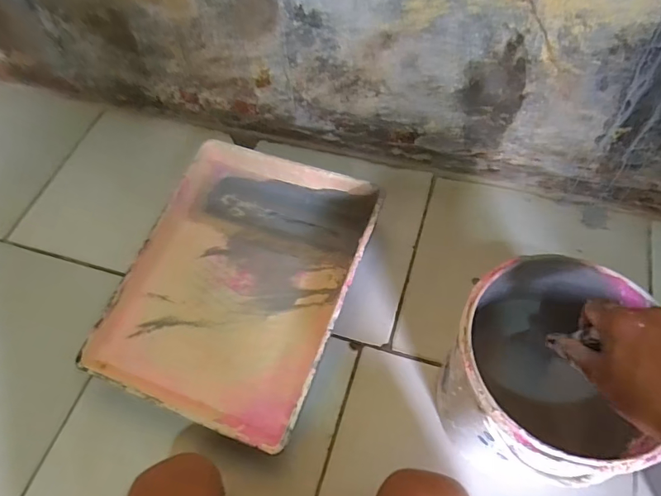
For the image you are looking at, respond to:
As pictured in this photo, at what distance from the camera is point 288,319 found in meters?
0.61

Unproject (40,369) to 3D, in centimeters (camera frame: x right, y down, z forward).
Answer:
(-41.8, 17.4, 66.7)

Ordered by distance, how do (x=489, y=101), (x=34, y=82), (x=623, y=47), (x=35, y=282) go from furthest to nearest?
(x=34, y=82), (x=35, y=282), (x=489, y=101), (x=623, y=47)

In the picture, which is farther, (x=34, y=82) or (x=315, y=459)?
(x=34, y=82)

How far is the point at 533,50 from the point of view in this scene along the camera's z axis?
0.53 metres

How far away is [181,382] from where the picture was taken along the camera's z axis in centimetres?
56.5

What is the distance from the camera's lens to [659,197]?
0.64 m

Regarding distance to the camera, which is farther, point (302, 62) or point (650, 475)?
point (302, 62)

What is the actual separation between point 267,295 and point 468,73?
0.39 m

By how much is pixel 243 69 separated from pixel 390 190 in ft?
0.96

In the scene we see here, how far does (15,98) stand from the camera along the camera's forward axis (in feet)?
3.16

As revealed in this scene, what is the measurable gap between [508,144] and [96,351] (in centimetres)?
61.5

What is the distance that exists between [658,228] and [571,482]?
421 millimetres

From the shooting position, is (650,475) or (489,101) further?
(489,101)

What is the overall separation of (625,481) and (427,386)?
0.744ft

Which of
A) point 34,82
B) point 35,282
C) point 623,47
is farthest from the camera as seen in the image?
point 34,82

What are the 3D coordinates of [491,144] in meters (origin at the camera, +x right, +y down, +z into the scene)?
(0.232, -0.150, 0.669)

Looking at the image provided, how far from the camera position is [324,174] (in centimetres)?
64.4

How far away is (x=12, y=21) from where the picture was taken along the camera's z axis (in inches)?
31.02

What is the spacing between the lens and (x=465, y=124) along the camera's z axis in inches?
25.67

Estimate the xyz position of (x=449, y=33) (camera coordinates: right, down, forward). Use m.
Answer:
(0.142, -0.255, 0.551)

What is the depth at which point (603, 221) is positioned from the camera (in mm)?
682

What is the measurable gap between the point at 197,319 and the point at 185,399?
11.1 centimetres
